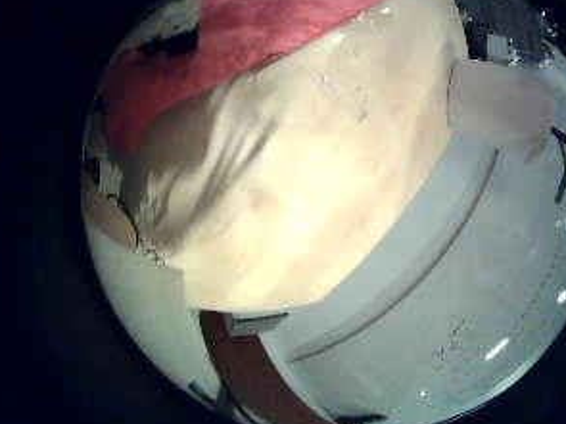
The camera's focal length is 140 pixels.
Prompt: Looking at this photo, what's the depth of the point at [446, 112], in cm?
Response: 10.2cm.

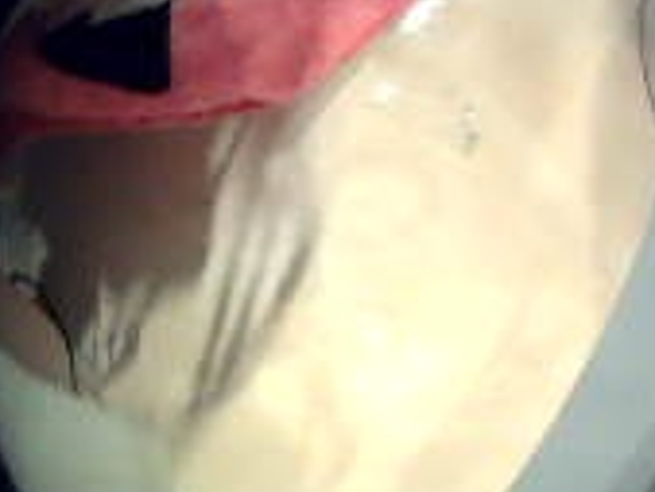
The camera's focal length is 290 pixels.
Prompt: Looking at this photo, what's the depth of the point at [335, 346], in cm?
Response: 13.7cm.

